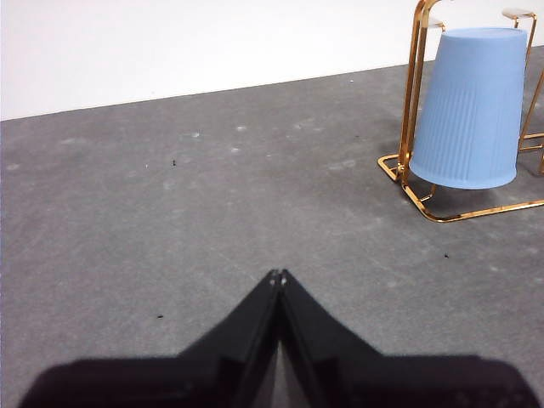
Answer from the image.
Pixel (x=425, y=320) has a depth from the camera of 10.0 inches.
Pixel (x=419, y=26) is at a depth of 12.1 inches.
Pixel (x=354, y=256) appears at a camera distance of 12.2 inches.
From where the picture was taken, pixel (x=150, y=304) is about 11.2 inches away.
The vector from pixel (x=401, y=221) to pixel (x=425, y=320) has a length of 4.3 inches.
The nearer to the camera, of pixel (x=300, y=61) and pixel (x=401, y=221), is pixel (x=401, y=221).
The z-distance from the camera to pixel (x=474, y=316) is 10.0 inches.
